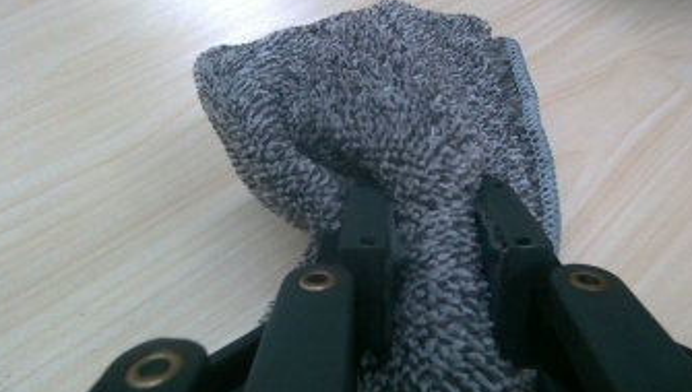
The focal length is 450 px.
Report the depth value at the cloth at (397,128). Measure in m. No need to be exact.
around 0.10 metres
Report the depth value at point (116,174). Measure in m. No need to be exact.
around 0.19 metres
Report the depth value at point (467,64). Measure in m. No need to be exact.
around 0.12 metres
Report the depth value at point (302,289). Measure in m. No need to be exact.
around 0.07 metres
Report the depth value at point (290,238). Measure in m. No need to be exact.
around 0.17 metres
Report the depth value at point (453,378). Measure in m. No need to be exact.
around 0.07 metres
